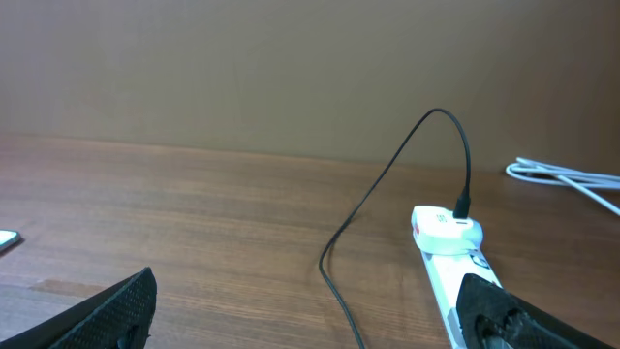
1. Report the depth value at the white adapter at [449, 237]. (Unit: mm)
333 mm
2. How far left or right should I steer the arm to line up with the white adapter at [449, 237] (mm)?
right by 150 mm
